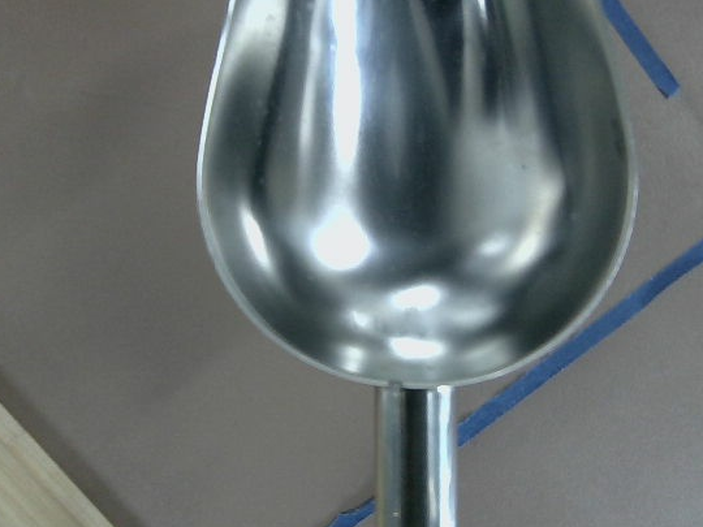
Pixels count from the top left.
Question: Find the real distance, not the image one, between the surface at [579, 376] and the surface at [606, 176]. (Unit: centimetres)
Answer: 17.1 cm

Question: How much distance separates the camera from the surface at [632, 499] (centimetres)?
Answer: 30.0 cm

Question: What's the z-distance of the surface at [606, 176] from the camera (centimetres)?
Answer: 15.3 cm

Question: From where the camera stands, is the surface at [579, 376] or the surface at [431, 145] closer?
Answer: The surface at [431, 145]

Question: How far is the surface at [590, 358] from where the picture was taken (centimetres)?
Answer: 29.7 cm

